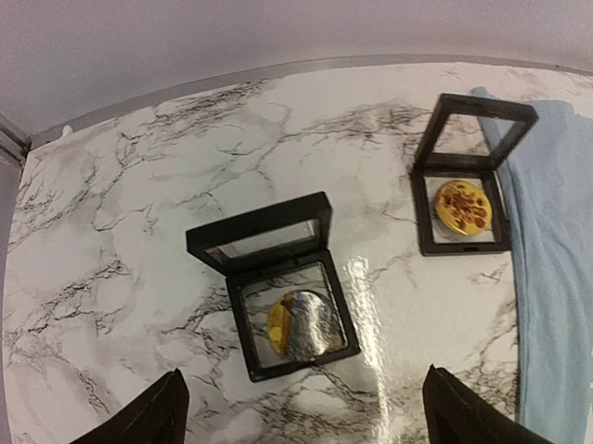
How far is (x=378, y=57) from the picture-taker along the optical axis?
278mm

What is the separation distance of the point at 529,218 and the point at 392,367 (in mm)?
154

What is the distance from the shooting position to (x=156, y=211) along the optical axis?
0.753 ft

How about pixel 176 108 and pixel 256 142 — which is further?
pixel 176 108

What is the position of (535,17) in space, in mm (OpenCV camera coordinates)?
(262, -229, 224)

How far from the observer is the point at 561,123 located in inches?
9.22

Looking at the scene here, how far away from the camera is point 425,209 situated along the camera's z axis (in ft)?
0.671

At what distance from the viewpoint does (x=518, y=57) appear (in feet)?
0.924

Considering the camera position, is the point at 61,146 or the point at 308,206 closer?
the point at 308,206

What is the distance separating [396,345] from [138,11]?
330 mm

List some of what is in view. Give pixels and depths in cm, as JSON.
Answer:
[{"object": "open black case", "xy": [292, 307], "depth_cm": 18.1}, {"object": "gold brooch", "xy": [463, 207], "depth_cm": 19.6}]

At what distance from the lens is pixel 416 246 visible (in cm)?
20.5

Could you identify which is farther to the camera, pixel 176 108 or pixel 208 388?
pixel 176 108

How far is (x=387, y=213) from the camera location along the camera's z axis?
0.215 metres

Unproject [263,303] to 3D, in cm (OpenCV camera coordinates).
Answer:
(-2.1, 5.2, 19.5)

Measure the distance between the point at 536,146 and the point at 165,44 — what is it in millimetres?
361

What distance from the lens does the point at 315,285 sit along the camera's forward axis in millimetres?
194

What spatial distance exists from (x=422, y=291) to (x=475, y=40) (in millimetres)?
282
